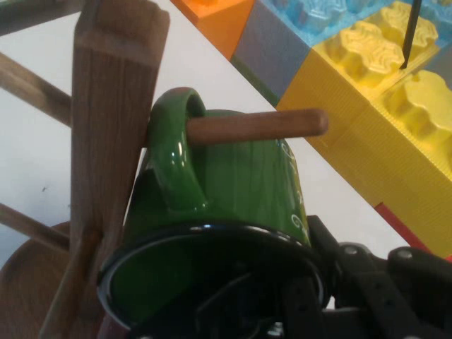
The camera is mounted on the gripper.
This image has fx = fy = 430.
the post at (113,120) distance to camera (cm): 13
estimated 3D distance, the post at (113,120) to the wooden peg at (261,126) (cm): 5
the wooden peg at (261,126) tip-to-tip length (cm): 5
